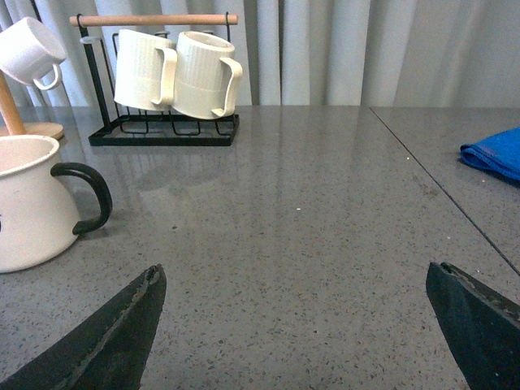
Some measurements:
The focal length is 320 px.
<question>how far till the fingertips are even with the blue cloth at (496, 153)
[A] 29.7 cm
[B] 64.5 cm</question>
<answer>A</answer>
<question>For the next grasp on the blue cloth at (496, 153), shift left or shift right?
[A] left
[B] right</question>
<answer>B</answer>
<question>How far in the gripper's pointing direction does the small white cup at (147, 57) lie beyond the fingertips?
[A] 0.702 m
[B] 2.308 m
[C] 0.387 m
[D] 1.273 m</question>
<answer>C</answer>
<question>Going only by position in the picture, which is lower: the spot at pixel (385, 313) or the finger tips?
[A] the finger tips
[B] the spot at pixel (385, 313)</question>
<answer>B</answer>
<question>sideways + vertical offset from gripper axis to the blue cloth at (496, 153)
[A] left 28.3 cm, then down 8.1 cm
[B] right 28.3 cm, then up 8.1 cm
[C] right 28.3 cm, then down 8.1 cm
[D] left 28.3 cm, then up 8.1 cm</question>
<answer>C</answer>
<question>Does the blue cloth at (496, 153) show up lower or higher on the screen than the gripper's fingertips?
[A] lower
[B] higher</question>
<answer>B</answer>
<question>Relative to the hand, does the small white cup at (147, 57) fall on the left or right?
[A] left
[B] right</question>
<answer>A</answer>
